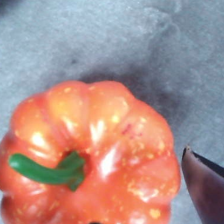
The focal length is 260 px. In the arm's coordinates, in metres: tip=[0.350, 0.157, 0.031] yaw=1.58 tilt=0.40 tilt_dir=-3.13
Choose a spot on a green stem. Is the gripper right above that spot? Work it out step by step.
Green stem: pixel (47, 171)
Going straight down, the gripper lands at: (90, 155)
Gap right in the image: about -0.014 m
Gap up in the image: about 0.003 m
Image right, in the arm's axes = (cos(yaw), sin(yaw)) = (cos(1.58), sin(1.58)) = (-0.009, 1.000)
Image up, in the arm's axes = (-sin(yaw), cos(yaw)) = (-1.000, -0.009)
Move = gap right * image right + gap up * image up = -0.014 * (-0.009, 1.000) + 0.003 * (-1.000, -0.009) = (-0.003, -0.014) m
New position = tip + move = (0.350, 0.157) + (-0.003, -0.014) = (0.347, 0.143) m
Length of the move = sqrt((-0.003)^2 + (-0.014)^2) = 0.014 m
Lined up (within 0.02 m)? 0.014 < 0.02, so yes
